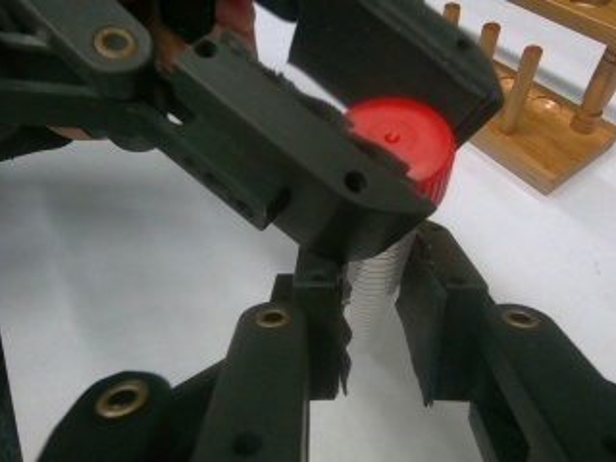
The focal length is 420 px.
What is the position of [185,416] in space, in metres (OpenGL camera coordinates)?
(-0.018, -0.028, -0.064)

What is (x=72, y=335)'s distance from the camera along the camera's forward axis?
8.83 inches

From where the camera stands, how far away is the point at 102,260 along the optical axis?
252 mm

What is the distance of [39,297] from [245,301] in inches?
4.60

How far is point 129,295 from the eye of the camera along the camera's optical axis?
0.774ft

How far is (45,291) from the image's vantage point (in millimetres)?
242

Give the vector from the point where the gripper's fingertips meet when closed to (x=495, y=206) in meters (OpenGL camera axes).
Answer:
(0.098, 0.021, -0.134)

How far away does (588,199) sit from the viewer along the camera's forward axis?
24.2cm

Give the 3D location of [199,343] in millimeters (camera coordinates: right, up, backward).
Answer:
(-55, -57, -215)

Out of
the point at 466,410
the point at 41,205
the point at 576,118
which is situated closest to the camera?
the point at 466,410

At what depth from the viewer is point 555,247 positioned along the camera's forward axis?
225mm

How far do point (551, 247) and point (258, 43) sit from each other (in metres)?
0.297

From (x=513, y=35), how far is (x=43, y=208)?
1.265 feet

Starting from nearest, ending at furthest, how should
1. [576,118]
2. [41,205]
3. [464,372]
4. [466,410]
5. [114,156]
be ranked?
[464,372] < [466,410] < [576,118] < [41,205] < [114,156]

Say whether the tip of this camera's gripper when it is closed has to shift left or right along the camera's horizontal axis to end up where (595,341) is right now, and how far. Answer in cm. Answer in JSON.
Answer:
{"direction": "right", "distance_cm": 12.4}

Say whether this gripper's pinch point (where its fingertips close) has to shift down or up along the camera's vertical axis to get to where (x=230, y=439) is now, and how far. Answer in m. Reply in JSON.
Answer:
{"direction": "down", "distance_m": 0.017}

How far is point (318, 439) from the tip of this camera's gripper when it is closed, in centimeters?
11.1

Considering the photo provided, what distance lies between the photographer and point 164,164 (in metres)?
0.296

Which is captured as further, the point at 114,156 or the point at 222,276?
the point at 114,156

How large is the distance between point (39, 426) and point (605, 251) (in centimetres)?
29.8

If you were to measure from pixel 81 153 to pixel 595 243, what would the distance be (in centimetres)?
34.2

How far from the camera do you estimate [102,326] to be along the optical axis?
0.226 meters

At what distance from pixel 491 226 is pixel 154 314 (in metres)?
0.194

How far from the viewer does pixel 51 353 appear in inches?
8.64

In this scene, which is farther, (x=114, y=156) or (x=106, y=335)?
(x=114, y=156)

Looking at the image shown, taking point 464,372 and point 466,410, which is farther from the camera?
point 466,410

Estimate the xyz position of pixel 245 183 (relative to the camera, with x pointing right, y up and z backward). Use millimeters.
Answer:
(-12, 10, -85)
